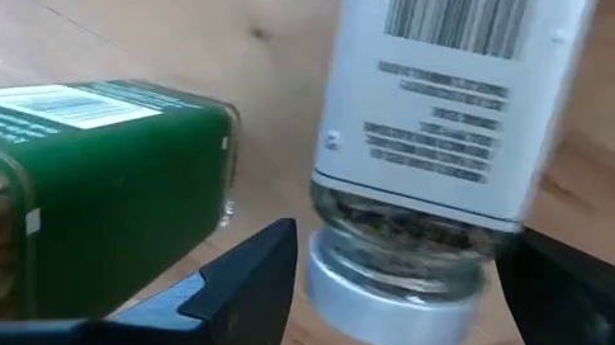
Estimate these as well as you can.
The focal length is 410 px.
Query: Copying the photo's arrangement of the white-labelled jar at (x=453, y=100) and the green jar at (x=72, y=195) onto a shelf, which side would the white-labelled jar at (x=453, y=100) occupy, right or left?
Result: Right.
Query: If air were blown at the white-labelled jar at (x=453, y=100) from the outside inward toward the photo's middle, which way would the white-labelled jar at (x=453, y=100) be pushed, right or left?
Result: Left.
Query: Scanning the gripper left-to-right across the camera view, does it line up with the green jar at (x=72, y=195) before or after crossing where it is now?
Result: Before.
